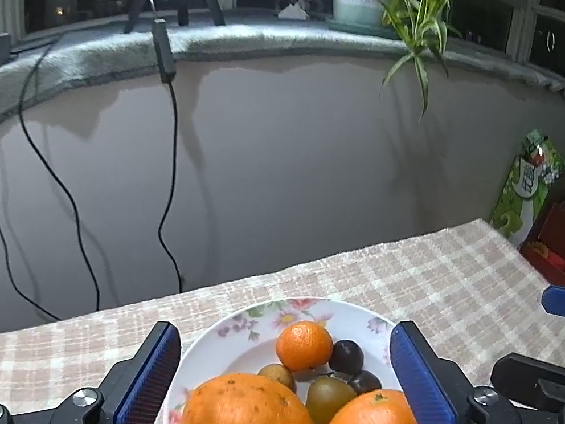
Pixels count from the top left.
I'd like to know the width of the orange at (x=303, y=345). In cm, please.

roughly 3.7 cm

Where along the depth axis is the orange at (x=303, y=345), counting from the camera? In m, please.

roughly 0.215 m

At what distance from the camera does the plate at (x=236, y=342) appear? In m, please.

roughly 0.234 m

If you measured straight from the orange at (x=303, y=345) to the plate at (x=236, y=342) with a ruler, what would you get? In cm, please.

roughly 4.9 cm

